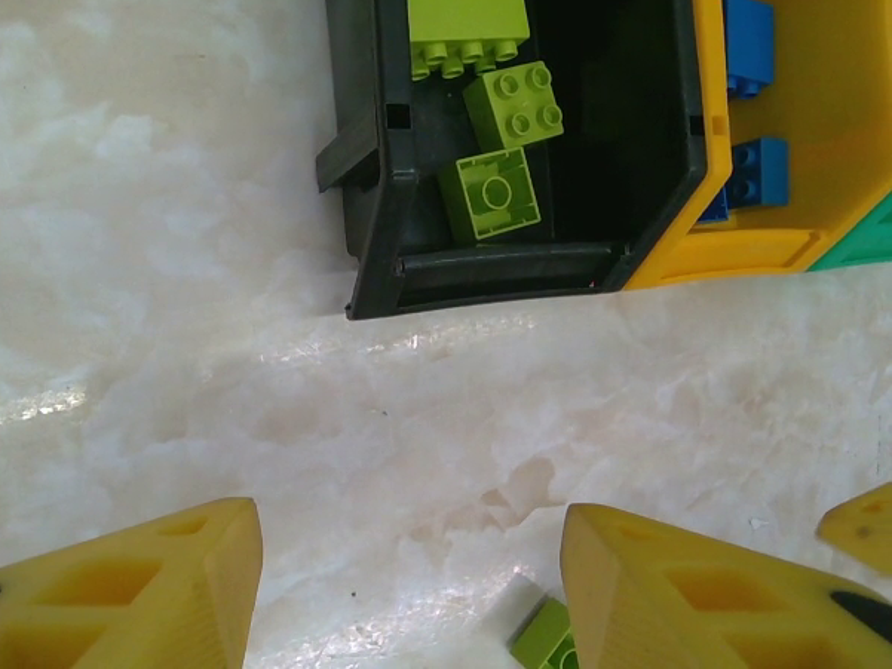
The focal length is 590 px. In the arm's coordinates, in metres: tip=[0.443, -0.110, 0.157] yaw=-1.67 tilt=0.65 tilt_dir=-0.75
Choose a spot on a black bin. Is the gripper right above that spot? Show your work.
Black bin: pixel (374, 241)
Going straight down, the gripper lands at: (258, 424)
Error right in the picture: about 0.023 m
Error up in the picture: about 0.061 m
Picture right, in the arm's axes = (cos(yaw), sin(yaw)) = (cos(-1.67), sin(-1.67)) = (-0.099, -0.995)
Picture up, in the arm's axes = (-sin(yaw), cos(yaw)) = (0.995, -0.099)
Move = error right * picture right + error up * picture up = 0.023 * (-0.099, -0.995) + 0.061 * (0.995, -0.099) = (0.058, -0.029) m
New position = tip + move = (0.443, -0.110) + (0.058, -0.029) = (0.501, -0.139) m
Distance to move = sqrt(0.058^2 + (-0.029)^2) = 0.065 m
Lined up (within 0.02 m)? 0.065 >= 0.02, so no
